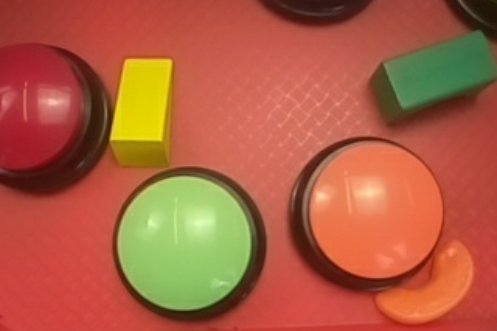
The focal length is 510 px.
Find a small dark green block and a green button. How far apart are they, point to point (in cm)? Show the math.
Small dark green block: at (437, 73), depth ~ 27.5 cm
Green button: at (187, 243), depth ~ 26.7 cm
Offset across the image ~ 16.2 cm
Depth offset = 27.5 - 26.7 = 0.8 cm
Straight-line distance = sqrt(offset across the image**2 + depth offset**2) = sqrt(16.2**2 + 0.8**2) = 16.2 cm
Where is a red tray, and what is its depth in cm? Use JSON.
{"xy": [238, 324], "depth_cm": 29.5}
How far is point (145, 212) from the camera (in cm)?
26.9
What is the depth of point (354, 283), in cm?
28.3
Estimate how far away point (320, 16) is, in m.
0.300
